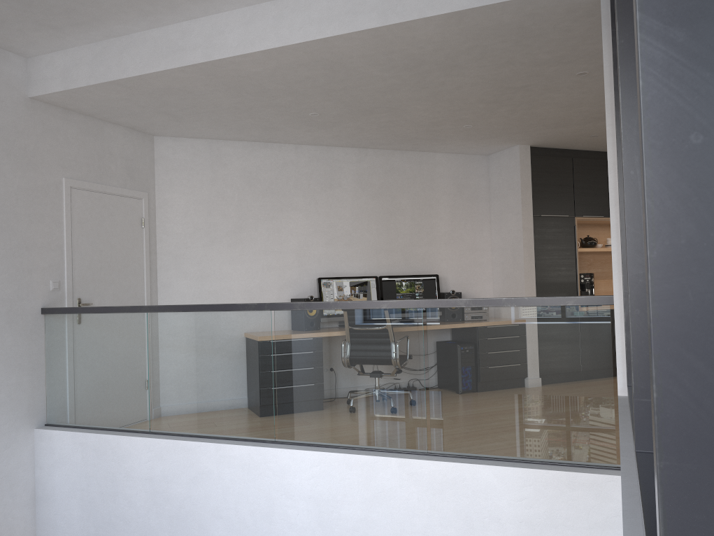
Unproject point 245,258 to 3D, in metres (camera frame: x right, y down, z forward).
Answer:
(-1.14, -0.10, 6.30)

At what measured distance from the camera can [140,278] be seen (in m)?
5.75

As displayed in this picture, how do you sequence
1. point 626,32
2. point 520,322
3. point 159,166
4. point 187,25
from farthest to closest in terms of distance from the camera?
1. point 159,166
2. point 187,25
3. point 520,322
4. point 626,32

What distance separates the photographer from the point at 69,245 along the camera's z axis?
5.01 meters

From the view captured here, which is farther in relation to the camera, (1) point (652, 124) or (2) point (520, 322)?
(2) point (520, 322)

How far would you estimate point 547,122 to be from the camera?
236 inches

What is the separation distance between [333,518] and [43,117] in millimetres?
3699

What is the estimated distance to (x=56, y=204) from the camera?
4.92 metres

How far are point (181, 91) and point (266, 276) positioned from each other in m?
2.25

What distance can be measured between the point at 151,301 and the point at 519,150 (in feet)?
13.9

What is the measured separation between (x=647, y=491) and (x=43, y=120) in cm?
487

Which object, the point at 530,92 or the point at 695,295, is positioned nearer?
the point at 695,295

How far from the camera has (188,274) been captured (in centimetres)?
608

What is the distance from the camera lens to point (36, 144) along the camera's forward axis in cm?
477

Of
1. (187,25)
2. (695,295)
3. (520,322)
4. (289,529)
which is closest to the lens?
(695,295)

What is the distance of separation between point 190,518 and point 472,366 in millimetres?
2149

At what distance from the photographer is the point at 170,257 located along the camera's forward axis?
19.8 ft

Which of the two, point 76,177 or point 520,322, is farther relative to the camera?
point 76,177

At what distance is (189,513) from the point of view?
4099 mm

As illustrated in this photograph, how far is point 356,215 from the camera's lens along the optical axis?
6.79m

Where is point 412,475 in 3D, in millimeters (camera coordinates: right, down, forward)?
(317, 1175, 3514)

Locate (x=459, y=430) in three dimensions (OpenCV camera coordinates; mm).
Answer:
(583, 922, 3519)

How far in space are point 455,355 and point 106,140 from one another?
3.72 m
